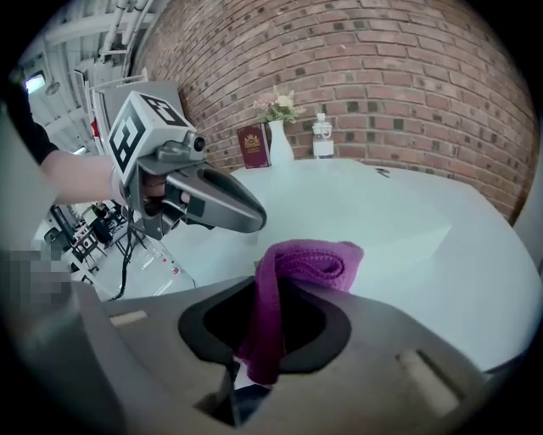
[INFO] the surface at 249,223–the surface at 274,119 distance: 0.482 m
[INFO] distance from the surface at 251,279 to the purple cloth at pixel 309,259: 0.047 m
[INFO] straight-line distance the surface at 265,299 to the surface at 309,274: 0.039 m
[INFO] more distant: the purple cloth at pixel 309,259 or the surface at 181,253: the surface at 181,253
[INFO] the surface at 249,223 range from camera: 0.124 m
